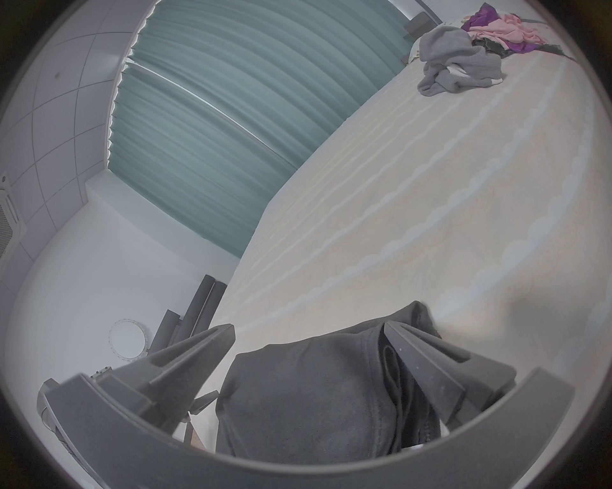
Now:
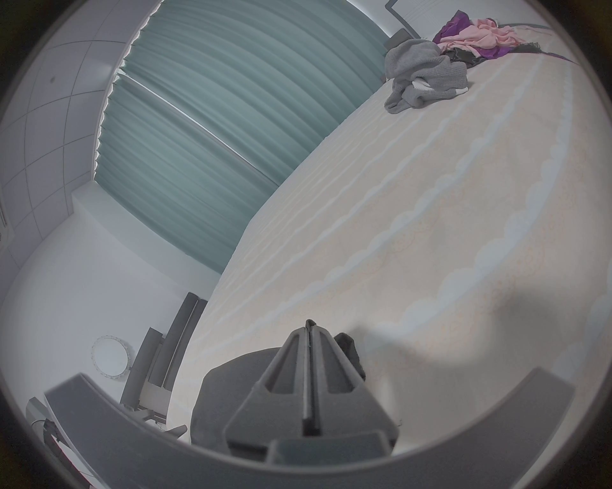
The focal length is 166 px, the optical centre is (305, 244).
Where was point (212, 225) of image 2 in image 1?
[229, 208]
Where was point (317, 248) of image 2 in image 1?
[366, 223]
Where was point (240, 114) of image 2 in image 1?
[257, 96]
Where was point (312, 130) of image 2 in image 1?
[332, 112]
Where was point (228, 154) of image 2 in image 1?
[245, 137]
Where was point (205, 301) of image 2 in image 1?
[222, 283]
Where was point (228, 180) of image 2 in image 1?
[245, 162]
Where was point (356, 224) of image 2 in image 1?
[409, 200]
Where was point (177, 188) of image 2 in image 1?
[194, 172]
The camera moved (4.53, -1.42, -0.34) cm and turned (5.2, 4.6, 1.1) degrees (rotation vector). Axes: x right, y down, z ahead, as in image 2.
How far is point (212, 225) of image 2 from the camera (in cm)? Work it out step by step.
Same point in image 1: (229, 208)
Lens distortion: too large to triangulate
Depth by eye: about 179.6 cm
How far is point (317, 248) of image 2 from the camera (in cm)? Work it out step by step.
Same point in image 1: (366, 223)
Lens distortion: small
Corrected for the turn = (366, 223) rotated by (-5.2, -4.6, -1.1) degrees = (351, 238)
Disparity in x = 351 - 317 = 34 px
Pixels from centre = 351 - 305 = 46 px
Depth = (focal length * move right - pixels from centre * move ahead) / disparity = (166 * 4.53 - 46 * (-0.34)) / 34 = (751.98 - (-15.64)) / 34 = 767.62 / 34 = 22.6 cm
